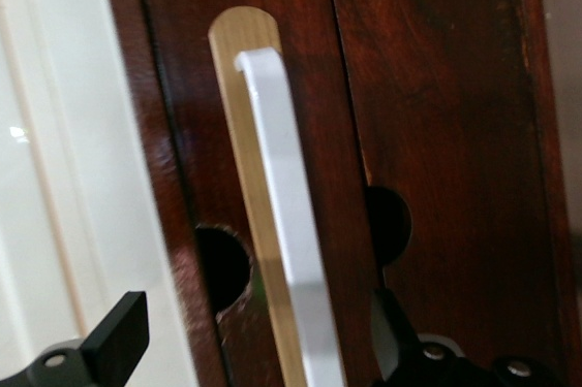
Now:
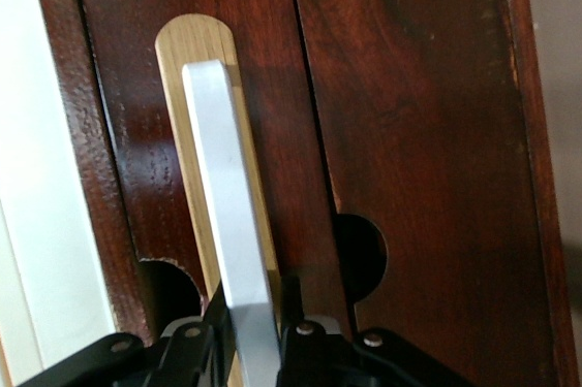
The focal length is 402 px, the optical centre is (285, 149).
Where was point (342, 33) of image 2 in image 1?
[373, 23]
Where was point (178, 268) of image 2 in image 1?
[231, 234]
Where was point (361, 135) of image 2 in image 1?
[389, 115]
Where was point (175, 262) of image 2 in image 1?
[229, 228]
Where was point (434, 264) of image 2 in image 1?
[453, 231]
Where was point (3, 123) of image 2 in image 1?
[75, 104]
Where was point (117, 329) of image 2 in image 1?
[174, 288]
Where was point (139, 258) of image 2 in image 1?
[195, 225]
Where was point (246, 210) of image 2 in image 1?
[295, 178]
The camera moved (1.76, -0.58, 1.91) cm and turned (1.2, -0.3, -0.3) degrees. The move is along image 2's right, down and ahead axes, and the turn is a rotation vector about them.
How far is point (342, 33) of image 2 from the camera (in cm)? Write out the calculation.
Match in image 1: (373, 23)
Lens distortion: small
Without the rotation = (373, 23) rotated by (-1.2, 0.3, 0.3) degrees = (375, 33)
Parallax in x = 375 - 342 = 33 px
Pixels from centre = 375 - 285 = 90 px
Depth = (focal length × move right - pixels from centre × move ahead) / parallax = (402 × 1.76 - 90 × 1.91) / 33 = (707.52 - 171.9) / 33 = 535.62 / 33 = 16.2 cm
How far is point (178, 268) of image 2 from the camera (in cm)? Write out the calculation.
Match in image 1: (231, 234)
Lens distortion: small
Without the rotation = (231, 234) rotated by (-1.2, 0.3, 0.3) degrees = (232, 242)
Parallax in x = 232 - 178 = 54 px
Pixels from centre = 232 - 285 = -53 px
Depth = (focal length × move right - pixels from centre × move ahead) / parallax = (402 × 1.76 - (-53) × 1.91) / 54 = (707.52 - (-101.23)) / 54 = 808.75 / 54 = 15.0 cm
